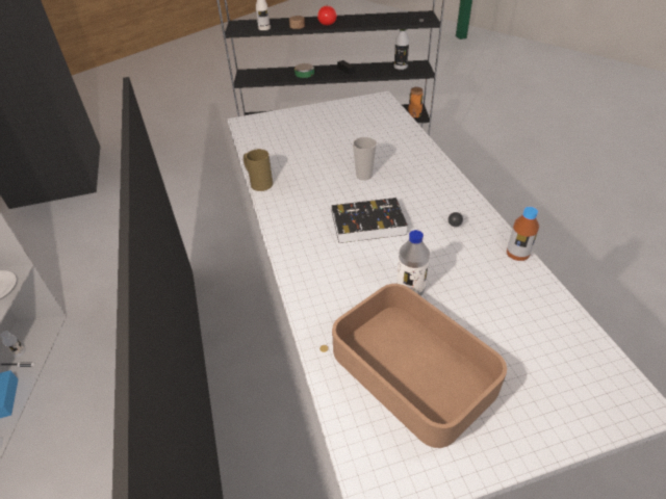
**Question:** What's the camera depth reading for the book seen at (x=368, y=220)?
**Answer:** Approx. 1.28 m

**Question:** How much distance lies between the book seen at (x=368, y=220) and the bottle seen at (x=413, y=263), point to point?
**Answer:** Approx. 0.27 m

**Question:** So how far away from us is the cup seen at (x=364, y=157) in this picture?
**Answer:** Approx. 1.40 m

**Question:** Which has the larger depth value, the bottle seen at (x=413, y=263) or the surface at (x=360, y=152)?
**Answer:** The surface at (x=360, y=152)

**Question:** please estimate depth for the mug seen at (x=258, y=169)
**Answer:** Approx. 1.39 m

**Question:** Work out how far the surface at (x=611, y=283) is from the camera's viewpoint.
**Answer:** Approx. 2.08 m

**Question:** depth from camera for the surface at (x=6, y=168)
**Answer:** Approx. 2.47 m

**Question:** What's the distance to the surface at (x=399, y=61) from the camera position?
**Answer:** Approx. 2.16 m

